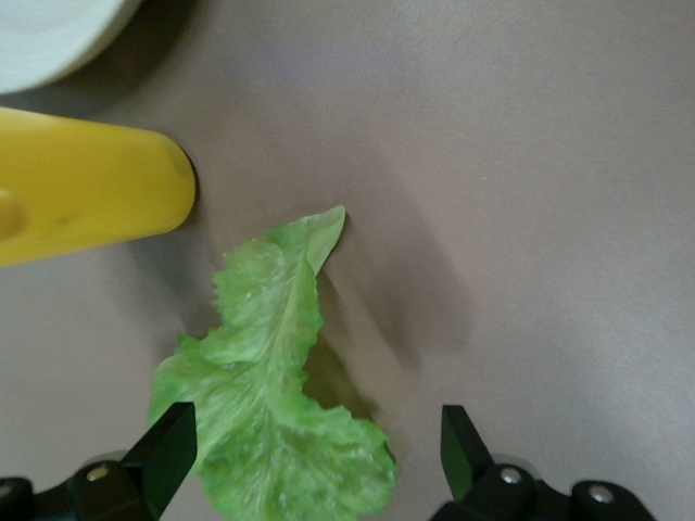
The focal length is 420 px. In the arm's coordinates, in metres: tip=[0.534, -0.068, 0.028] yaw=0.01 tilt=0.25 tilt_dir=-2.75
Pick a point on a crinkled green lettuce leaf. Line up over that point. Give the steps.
Crinkled green lettuce leaf: at (280, 458)
Spot straight below the gripper: (323, 413)
Gap right in the picture: about -0.026 m
Gap up in the picture: about -0.037 m
Picture right, in the arm's axes = (cos(yaw), sin(yaw)) = (cos(0.01), sin(0.01)) = (1.000, 0.010)
Picture up, in the arm's axes = (-sin(yaw), cos(yaw)) = (-0.010, 1.000)
Move = gap right * picture right + gap up * picture up = -0.026 * (1.000, 0.010) + (-0.037) * (-0.010, 1.000) = (-0.026, -0.037) m
Target = tip + move = (0.534, -0.068) + (-0.026, -0.037) = (0.508, -0.105) m
Length of the move = sqrt((-0.026)^2 + (-0.037)^2) = 0.045 m
Lined up already (within 0.02 m)? 0.045 >= 0.02, so no
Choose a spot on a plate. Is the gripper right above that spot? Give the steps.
Plate: at (49, 37)
Spot straight below the gripper: (323, 413)
Gap right in the picture: about -0.127 m
Gap up in the picture: about 0.151 m
Picture right, in the arm's axes = (cos(yaw), sin(yaw)) = (cos(0.01), sin(0.01)) = (1.000, 0.010)
Picture up, in the arm's axes = (-sin(yaw), cos(yaw)) = (-0.010, 1.000)
Move = gap right * picture right + gap up * picture up = -0.127 * (1.000, 0.010) + 0.151 * (-0.010, 1.000) = (-0.129, 0.150) m
Target = tip + move = (0.534, -0.068) + (-0.129, 0.150) = (0.405, 0.082) m
Length of the move = sqrt((-0.129)^2 + 0.150^2) = 0.198 m
Lined up (within 0.02 m)? 0.198 >= 0.02, so no
